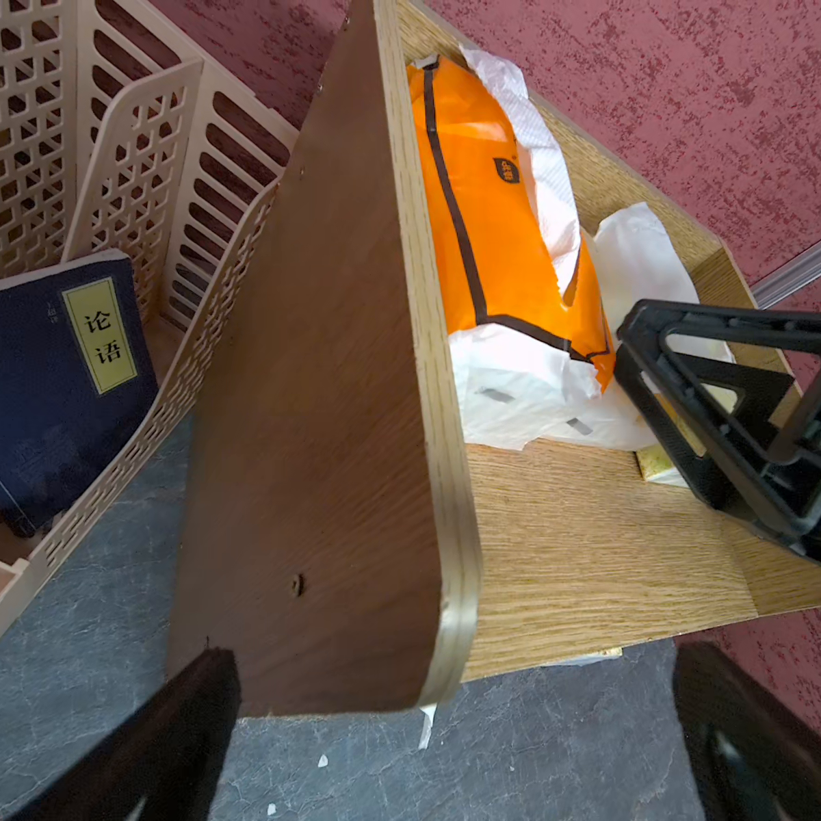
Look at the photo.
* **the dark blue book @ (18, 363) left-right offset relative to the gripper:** Left 28.1 cm
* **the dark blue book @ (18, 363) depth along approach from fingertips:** 21.2 cm
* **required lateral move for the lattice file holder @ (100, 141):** Left
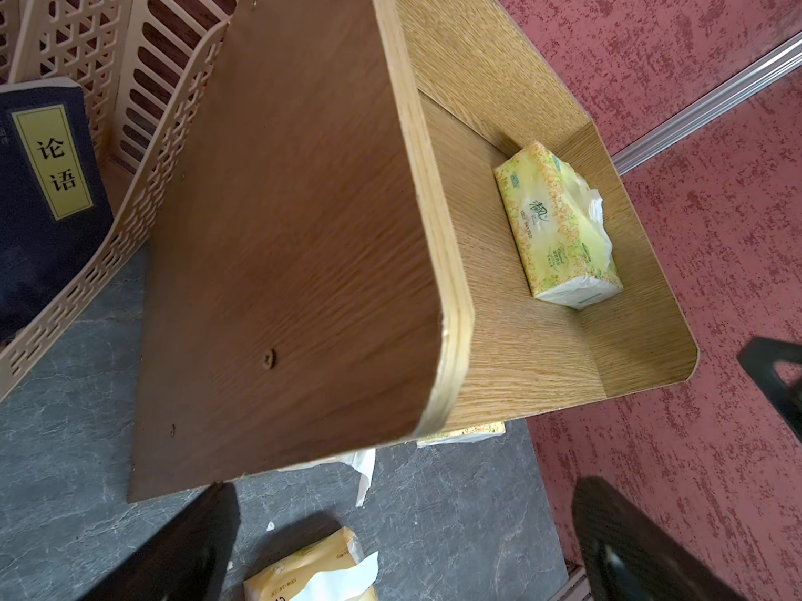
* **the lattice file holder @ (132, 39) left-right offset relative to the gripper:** Left 24.1 cm
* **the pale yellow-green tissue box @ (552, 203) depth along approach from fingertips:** 22.8 cm
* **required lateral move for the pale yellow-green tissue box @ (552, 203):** Right
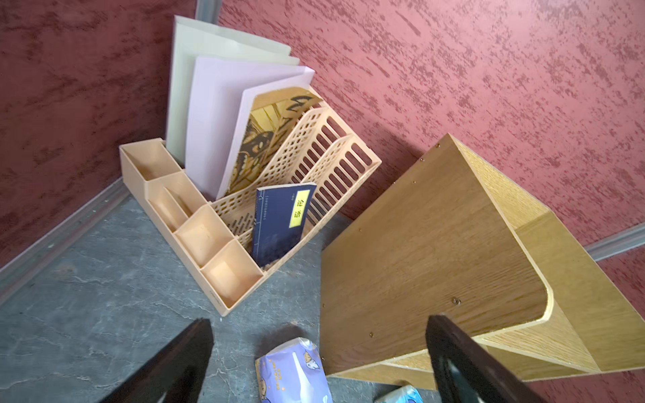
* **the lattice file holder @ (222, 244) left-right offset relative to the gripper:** Left 18.7 cm
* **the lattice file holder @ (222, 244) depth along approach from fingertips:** 29.1 cm
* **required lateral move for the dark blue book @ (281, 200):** Left
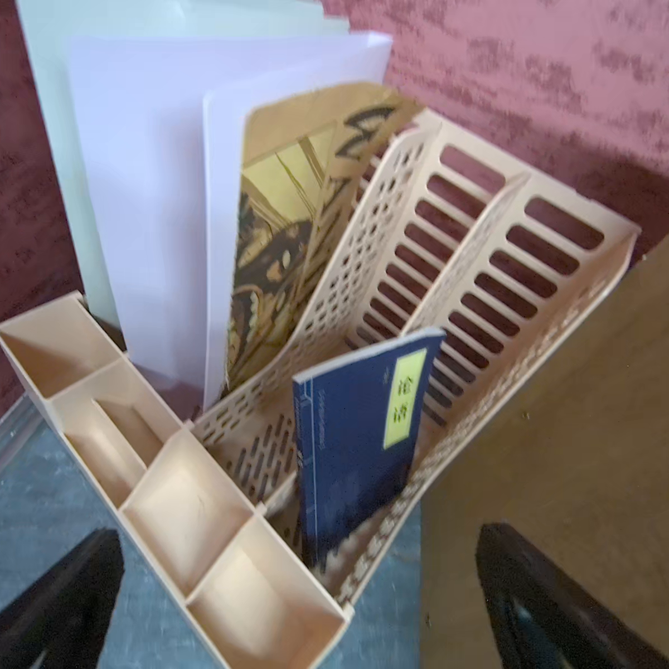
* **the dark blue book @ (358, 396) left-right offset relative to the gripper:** Right 4.3 cm
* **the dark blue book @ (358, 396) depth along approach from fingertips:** 16.9 cm
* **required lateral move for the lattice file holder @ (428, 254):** Right
